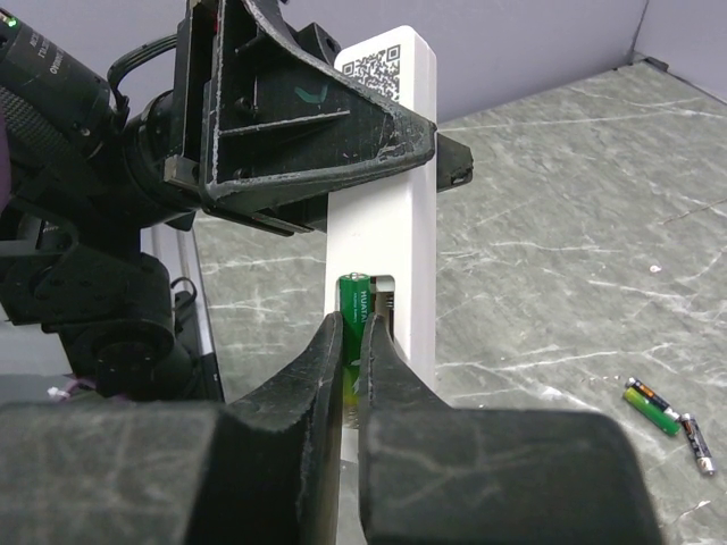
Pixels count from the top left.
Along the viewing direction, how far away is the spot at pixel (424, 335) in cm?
Depth: 14.9 centimetres.
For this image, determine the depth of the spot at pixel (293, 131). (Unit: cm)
16.2 centimetres.
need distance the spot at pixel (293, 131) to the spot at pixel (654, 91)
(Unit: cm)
That's roughly 67.4 centimetres.
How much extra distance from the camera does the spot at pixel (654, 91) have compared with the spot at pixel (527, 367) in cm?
Roughly 24.3 centimetres.
